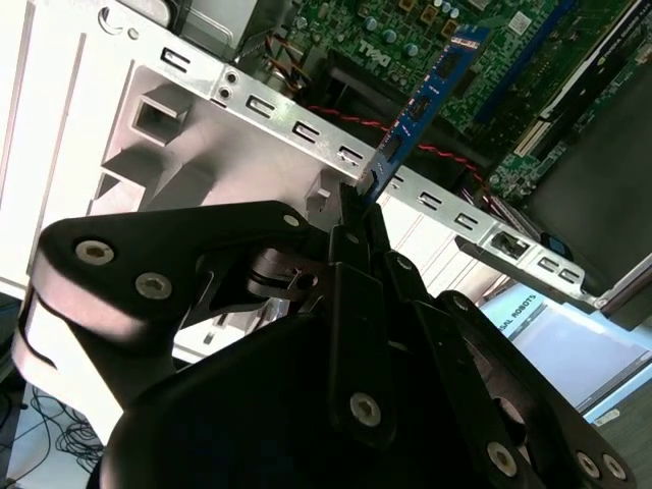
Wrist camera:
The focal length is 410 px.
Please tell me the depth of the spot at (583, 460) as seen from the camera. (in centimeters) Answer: 8 centimetres
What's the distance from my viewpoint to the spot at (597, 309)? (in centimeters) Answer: 23 centimetres
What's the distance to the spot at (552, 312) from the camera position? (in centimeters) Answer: 41 centimetres
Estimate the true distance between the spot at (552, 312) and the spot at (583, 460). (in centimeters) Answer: 37 centimetres
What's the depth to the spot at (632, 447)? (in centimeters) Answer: 208 centimetres
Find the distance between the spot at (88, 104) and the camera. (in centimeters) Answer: 33 centimetres
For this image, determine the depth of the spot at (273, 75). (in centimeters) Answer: 24 centimetres
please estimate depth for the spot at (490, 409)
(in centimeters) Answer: 8 centimetres
